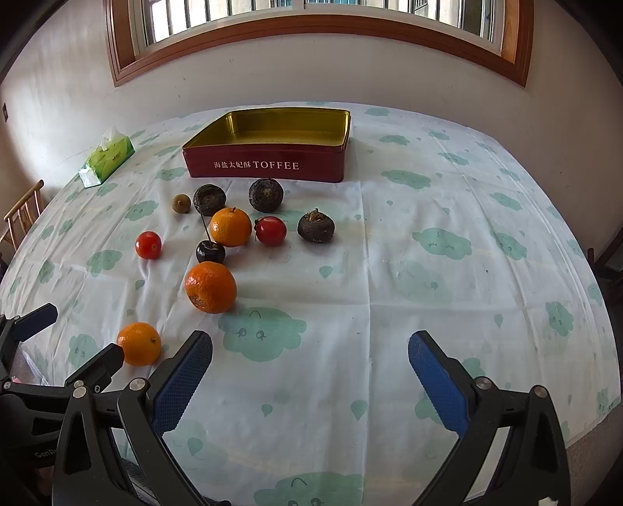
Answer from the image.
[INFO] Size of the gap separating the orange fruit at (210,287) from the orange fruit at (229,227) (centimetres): 4.0 cm
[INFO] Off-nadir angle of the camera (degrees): 40 degrees
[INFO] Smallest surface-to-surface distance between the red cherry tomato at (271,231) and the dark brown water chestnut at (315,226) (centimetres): 1.3 cm
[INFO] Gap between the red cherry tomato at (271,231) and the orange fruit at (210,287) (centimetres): 5.4 cm
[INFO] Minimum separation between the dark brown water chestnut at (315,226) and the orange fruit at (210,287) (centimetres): 7.9 cm
